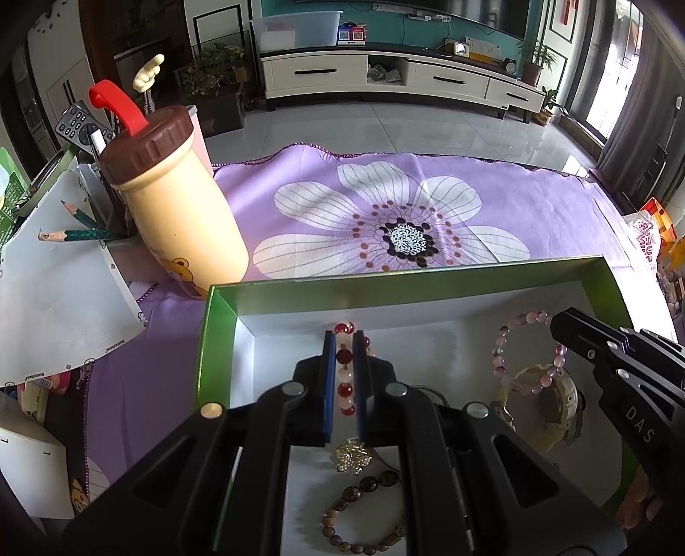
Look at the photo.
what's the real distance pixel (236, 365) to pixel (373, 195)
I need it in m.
Straight line: 0.205 meters.
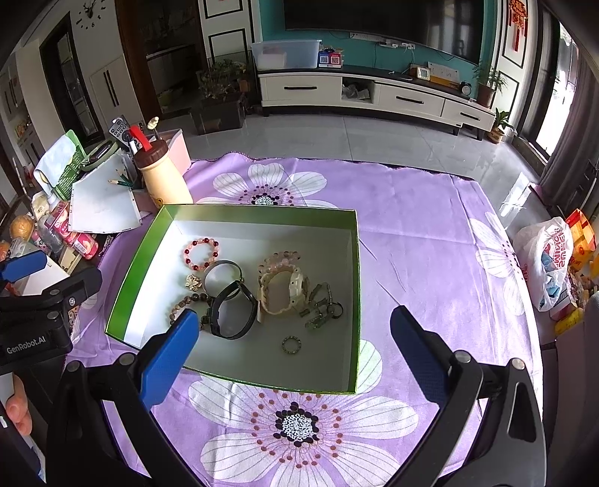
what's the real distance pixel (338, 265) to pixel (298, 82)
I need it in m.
Straight line: 1.595 meters.
